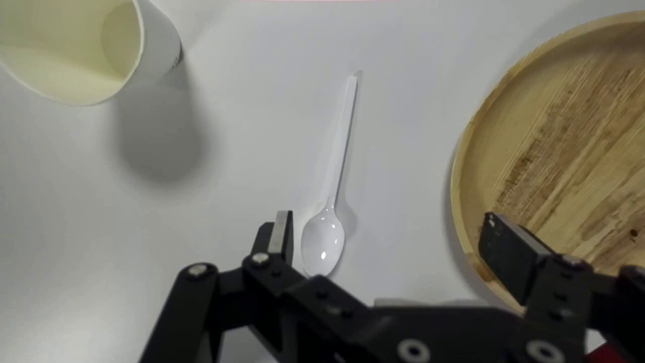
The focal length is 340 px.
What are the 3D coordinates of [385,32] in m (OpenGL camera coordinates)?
(0.051, 0.111, -0.257)

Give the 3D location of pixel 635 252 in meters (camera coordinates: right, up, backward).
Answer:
(0.292, -0.066, -0.317)

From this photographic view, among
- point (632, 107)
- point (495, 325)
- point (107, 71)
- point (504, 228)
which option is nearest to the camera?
point (495, 325)

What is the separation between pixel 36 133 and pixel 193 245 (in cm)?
14.7

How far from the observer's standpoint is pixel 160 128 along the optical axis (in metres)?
0.27

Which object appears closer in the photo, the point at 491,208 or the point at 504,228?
the point at 504,228

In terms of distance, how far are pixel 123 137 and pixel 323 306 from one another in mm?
249

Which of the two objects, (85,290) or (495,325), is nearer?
(495,325)

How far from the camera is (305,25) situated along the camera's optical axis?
25.4cm

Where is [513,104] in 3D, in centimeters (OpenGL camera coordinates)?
(15.4, 6.1, -27.2)

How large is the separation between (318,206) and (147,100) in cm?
15.8

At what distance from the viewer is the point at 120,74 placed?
252 millimetres

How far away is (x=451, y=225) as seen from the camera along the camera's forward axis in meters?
0.30

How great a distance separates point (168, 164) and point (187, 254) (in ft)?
0.26

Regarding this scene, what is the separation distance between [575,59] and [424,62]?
115mm

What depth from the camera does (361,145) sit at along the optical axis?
28.0 centimetres

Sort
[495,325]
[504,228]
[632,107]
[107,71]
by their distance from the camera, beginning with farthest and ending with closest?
1. [632,107]
2. [107,71]
3. [504,228]
4. [495,325]

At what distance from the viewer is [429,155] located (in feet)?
0.94

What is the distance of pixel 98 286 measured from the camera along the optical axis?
0.30 m

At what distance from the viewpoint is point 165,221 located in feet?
0.95

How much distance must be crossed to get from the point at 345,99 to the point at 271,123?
0.201 ft

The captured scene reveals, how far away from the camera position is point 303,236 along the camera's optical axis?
0.981 feet

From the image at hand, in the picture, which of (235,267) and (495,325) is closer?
(495,325)
